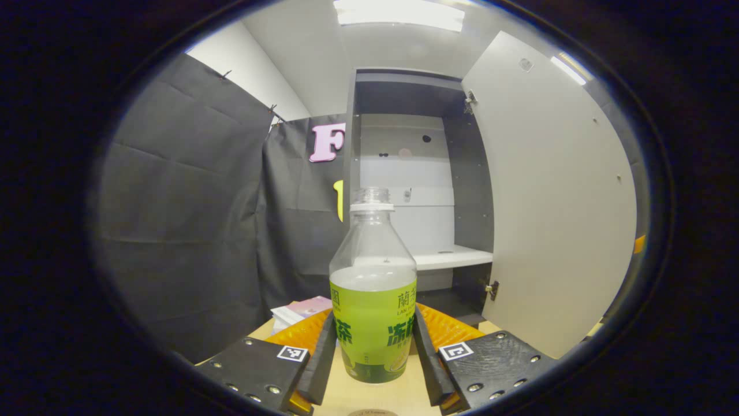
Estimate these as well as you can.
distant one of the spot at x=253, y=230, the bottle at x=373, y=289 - The spot at x=253, y=230
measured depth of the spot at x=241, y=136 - 34 inches
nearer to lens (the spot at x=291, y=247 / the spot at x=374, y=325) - The spot at x=374, y=325
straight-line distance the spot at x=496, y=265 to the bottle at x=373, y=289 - 16 inches
